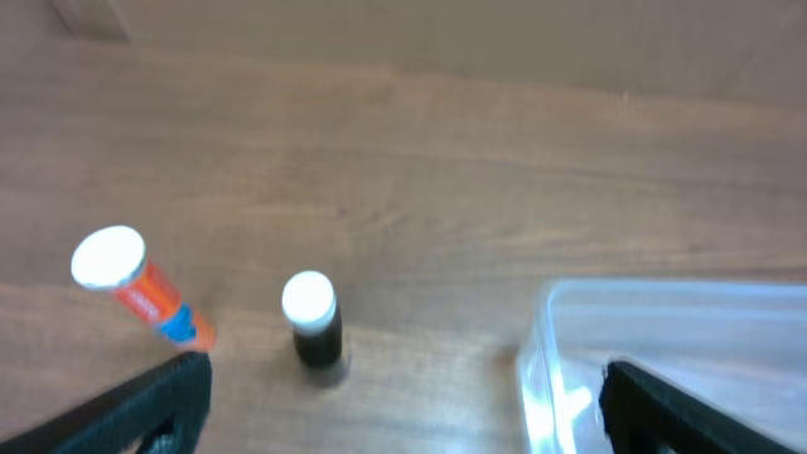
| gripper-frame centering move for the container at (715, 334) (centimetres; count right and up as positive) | (+24.9, -14.8) |
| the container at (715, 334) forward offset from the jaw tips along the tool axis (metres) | 0.185 |
